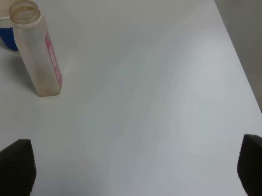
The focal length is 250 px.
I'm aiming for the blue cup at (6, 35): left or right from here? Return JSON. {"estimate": "left"}
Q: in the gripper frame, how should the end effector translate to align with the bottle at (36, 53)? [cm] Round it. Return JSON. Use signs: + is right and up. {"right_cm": -13, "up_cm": 0}
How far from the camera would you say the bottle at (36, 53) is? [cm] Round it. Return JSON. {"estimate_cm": 35}
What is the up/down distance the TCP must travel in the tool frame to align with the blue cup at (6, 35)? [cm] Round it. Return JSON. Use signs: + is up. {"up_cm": 1}
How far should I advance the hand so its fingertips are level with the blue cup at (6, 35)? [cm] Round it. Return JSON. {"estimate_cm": 36}
